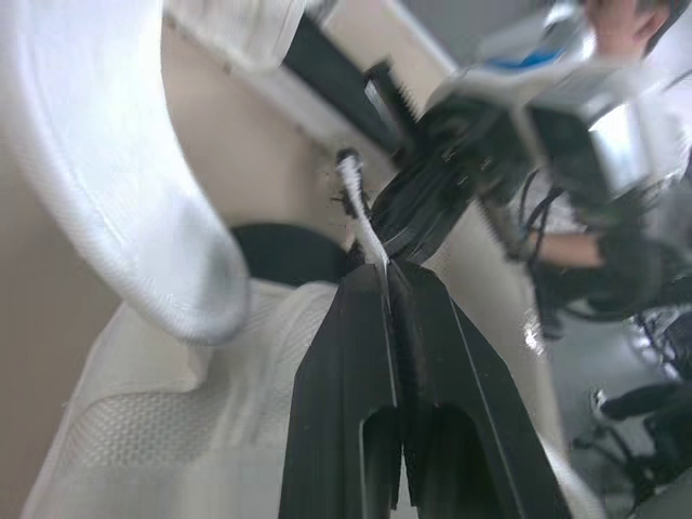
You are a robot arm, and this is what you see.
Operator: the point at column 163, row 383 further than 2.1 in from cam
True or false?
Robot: True.
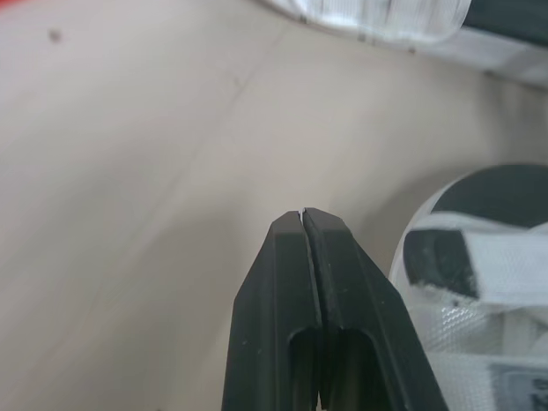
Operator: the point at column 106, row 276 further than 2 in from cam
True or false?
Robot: True.
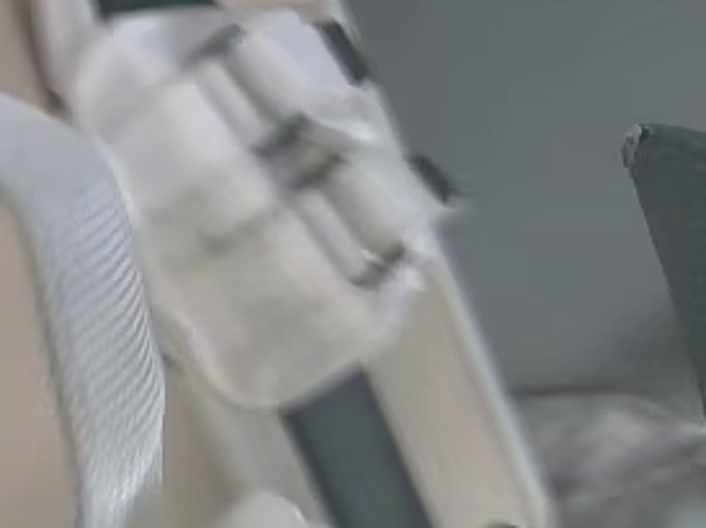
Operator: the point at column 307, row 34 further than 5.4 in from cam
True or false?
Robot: True.
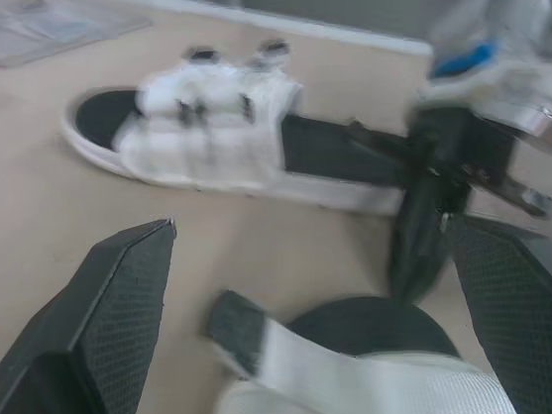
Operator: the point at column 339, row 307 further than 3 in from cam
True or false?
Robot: True.
